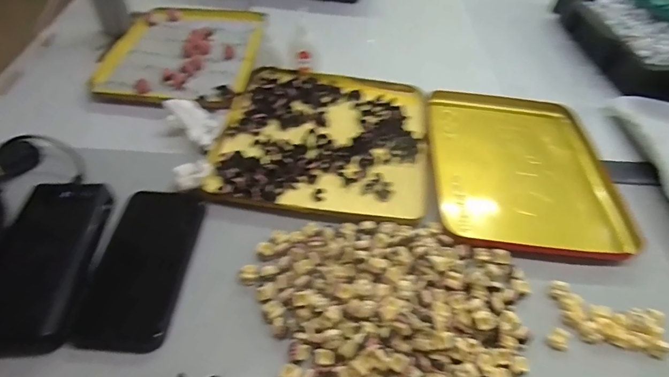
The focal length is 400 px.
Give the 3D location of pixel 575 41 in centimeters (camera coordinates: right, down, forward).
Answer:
(41.5, -25.4, 69.5)

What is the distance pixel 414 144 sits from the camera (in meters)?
0.491

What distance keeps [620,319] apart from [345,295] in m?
0.241

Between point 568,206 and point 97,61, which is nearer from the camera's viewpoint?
point 568,206

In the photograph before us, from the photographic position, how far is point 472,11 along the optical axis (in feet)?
2.598

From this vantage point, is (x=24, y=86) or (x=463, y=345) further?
(x=24, y=86)

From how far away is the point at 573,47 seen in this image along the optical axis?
70.6 centimetres

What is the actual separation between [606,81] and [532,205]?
0.320 meters

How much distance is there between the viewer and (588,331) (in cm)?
34.5

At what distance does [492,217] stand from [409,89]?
21.8cm

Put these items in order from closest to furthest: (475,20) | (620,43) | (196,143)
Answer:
(196,143) < (620,43) < (475,20)

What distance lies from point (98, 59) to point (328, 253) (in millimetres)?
459

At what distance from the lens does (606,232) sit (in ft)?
1.364

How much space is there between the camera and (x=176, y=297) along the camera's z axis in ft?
1.137

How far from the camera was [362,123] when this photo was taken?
518 millimetres

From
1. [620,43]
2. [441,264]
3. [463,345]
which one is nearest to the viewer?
[463,345]

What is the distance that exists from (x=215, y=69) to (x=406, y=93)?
0.275m

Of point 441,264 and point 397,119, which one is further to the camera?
point 397,119

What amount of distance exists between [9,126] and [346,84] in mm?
434

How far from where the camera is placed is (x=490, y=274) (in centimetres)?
37.3

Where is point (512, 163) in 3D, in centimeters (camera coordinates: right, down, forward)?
(22.0, -3.1, 49.7)

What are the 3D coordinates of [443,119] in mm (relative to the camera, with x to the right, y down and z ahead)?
(142, -90, 524)

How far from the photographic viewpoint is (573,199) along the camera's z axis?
454mm
